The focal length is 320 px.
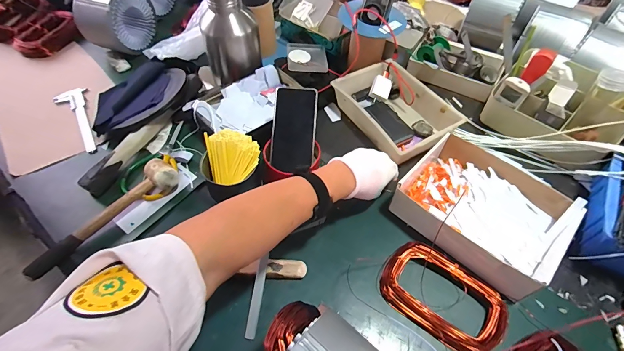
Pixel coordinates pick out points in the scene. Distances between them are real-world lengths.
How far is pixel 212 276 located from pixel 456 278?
0.368 metres

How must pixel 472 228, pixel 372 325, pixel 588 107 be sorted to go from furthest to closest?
pixel 588 107 → pixel 472 228 → pixel 372 325

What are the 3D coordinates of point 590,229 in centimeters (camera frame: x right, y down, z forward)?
(46.9, 9.1, 53.7)

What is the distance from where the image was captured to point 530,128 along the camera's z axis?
0.643 m

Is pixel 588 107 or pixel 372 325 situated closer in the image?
pixel 372 325

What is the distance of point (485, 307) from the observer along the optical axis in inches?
18.64

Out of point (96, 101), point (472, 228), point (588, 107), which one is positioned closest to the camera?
point (472, 228)

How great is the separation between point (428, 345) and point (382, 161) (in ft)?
0.915

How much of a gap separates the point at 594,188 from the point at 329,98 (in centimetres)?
54.8

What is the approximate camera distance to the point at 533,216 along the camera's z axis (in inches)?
21.00

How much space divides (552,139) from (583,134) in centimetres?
6.4

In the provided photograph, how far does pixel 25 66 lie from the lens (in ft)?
2.649

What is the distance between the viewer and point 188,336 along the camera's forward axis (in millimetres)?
281

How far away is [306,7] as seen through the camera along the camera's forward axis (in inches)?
32.60

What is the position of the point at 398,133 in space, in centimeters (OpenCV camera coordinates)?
(18.1, -8.9, 66.7)

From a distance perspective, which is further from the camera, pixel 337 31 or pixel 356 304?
pixel 337 31

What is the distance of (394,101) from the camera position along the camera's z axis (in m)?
0.754

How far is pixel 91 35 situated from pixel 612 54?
1.178 m

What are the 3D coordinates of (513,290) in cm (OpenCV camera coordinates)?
(29.2, 16.7, 46.1)

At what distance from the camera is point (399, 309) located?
48.3 cm

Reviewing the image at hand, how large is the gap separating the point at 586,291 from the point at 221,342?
0.567 meters

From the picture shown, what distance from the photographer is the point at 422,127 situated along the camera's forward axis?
67.5 centimetres

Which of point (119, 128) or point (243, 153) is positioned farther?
point (119, 128)
